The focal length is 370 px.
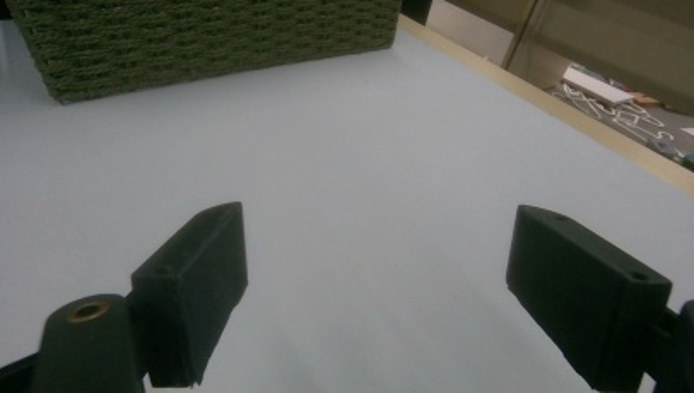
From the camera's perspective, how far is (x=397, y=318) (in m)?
0.21

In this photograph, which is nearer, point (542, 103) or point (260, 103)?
point (260, 103)

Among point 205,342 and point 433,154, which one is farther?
point 433,154

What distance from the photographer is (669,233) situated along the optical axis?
0.948ft

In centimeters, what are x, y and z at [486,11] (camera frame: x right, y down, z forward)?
(64.5, -85.9, 172.2)

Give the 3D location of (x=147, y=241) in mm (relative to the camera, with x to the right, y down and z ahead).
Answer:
(-121, 28, 224)

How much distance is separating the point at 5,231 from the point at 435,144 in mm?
315

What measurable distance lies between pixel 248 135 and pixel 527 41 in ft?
5.47

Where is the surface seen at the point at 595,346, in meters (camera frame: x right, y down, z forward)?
(0.050, 0.030, 0.074)

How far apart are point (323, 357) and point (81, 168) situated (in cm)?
21.8

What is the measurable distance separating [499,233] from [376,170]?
104mm

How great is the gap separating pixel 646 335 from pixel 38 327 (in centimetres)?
23.9

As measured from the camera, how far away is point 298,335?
7.64 inches

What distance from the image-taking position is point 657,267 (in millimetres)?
261

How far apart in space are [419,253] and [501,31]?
1.81 metres

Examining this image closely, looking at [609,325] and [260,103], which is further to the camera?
[260,103]

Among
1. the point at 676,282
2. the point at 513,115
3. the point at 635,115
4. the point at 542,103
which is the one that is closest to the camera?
the point at 676,282

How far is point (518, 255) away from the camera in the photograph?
0.10 m

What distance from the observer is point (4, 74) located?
0.33m

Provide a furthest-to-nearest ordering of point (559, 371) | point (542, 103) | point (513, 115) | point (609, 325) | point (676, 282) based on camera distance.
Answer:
point (542, 103) → point (513, 115) → point (676, 282) → point (559, 371) → point (609, 325)

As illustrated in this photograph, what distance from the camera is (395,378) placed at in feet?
0.61

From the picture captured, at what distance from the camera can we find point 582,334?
7.7 centimetres

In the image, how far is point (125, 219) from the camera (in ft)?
0.77
